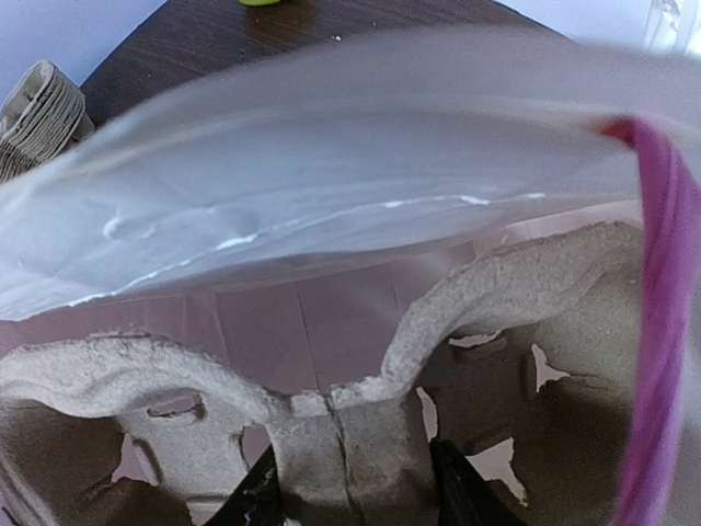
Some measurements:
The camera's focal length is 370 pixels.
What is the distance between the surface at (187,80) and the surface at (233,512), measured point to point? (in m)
About 0.466 meters.
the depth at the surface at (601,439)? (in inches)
Somewhere near 4.2 inches.
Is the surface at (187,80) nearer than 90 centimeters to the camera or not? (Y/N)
Y
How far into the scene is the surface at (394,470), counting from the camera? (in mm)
The surface at (394,470) sits about 69 millimeters away.
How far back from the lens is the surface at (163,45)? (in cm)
Around 42.3 centimeters.
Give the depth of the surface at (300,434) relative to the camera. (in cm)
It's roughly 7.1 centimeters from the lens.
